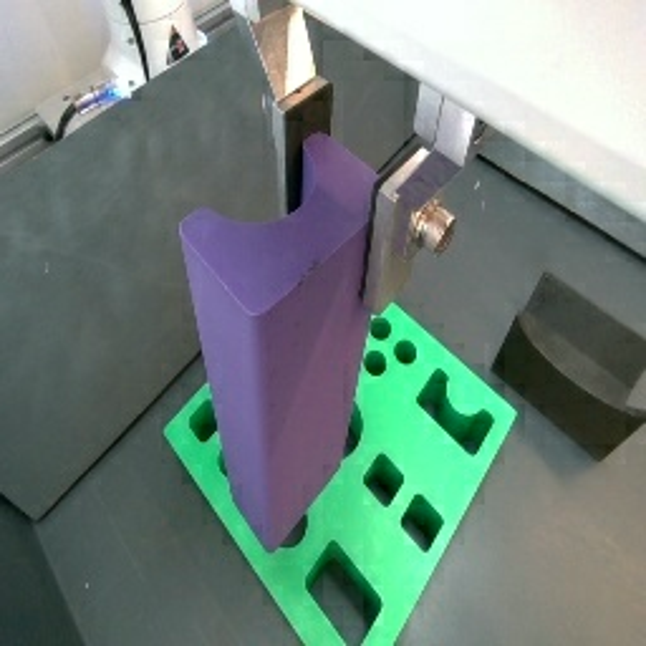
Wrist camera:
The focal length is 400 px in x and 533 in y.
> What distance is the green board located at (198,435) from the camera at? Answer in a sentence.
The depth of the green board located at (198,435) is 38.7 cm.
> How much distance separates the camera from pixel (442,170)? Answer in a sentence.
In camera coordinates, pixel (442,170) has a depth of 11.4 cm.
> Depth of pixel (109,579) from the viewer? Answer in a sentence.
From where the picture was taken, pixel (109,579) is about 35.3 cm away.
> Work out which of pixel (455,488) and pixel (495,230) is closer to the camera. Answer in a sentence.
Depth-wise, of pixel (455,488) and pixel (495,230), the nearer is pixel (455,488).
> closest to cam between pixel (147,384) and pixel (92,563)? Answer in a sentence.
Weighing pixel (147,384) against pixel (92,563) for camera distance, the nearer is pixel (92,563).
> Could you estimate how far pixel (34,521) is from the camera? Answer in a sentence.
The camera sees pixel (34,521) at a depth of 37.8 cm.
